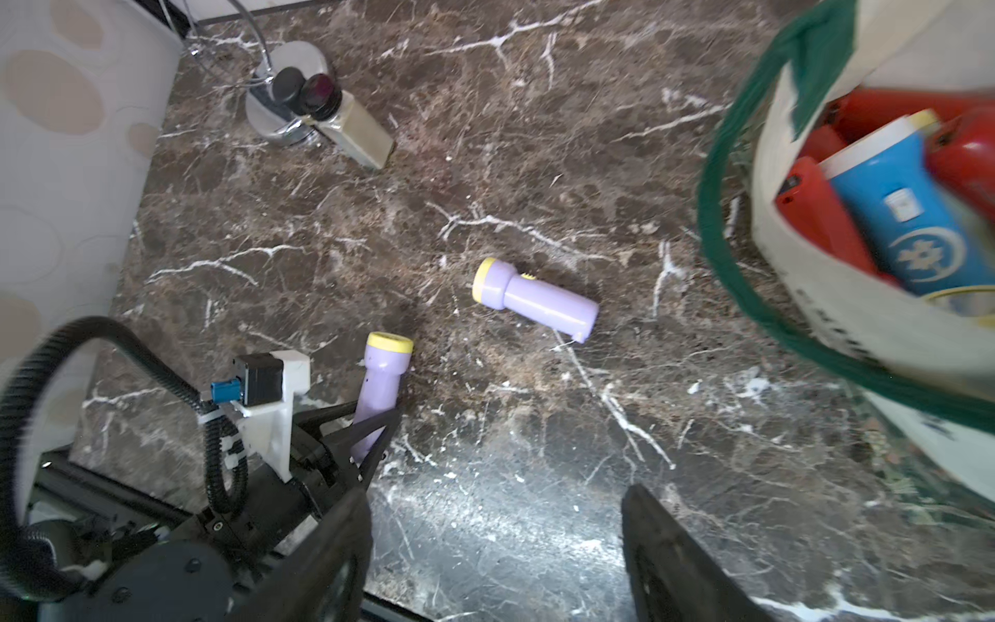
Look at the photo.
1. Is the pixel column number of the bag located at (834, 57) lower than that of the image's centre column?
no
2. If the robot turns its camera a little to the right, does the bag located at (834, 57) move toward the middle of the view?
yes
